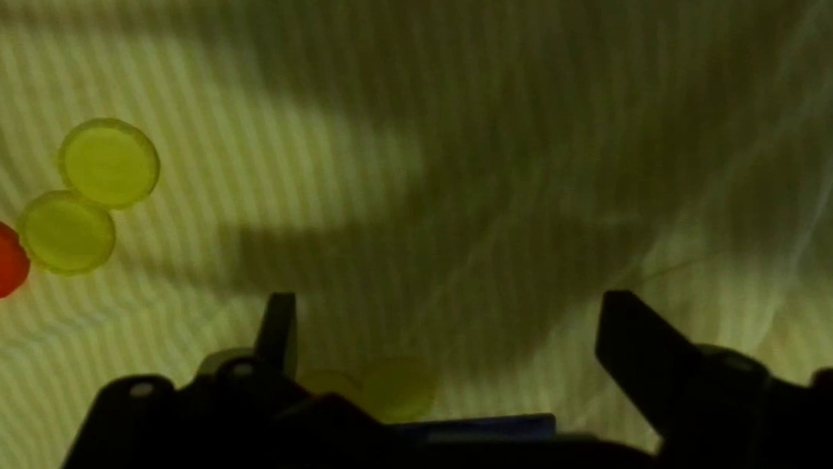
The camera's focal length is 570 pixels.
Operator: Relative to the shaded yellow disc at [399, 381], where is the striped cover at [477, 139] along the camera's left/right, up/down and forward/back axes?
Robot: 2.4 centimeters to the right, 9.7 centimeters up, 4.1 centimeters back.
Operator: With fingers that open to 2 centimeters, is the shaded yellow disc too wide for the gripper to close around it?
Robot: Yes.
